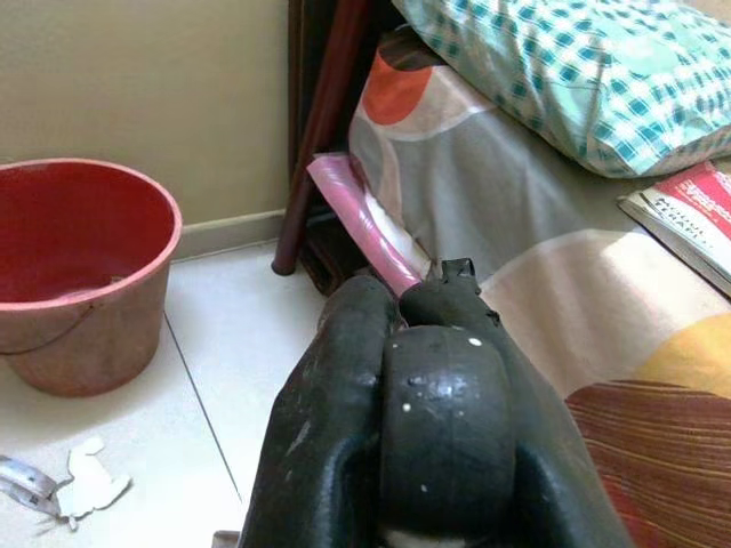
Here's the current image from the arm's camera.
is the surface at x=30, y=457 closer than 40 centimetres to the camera no
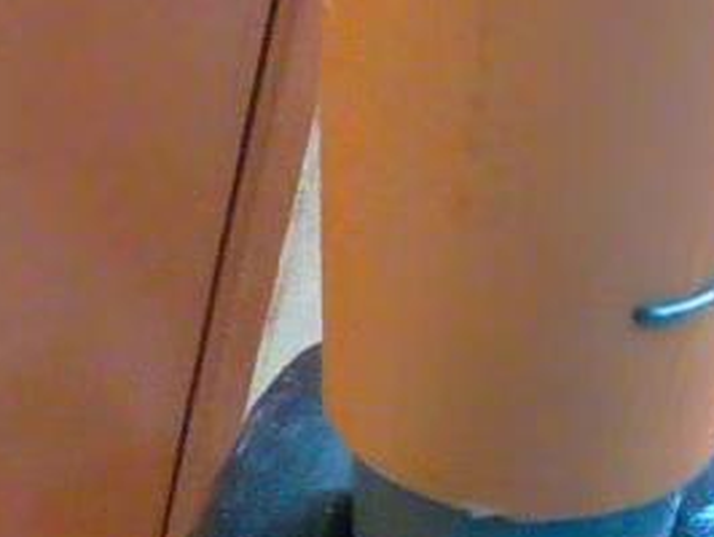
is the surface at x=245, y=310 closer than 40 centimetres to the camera no
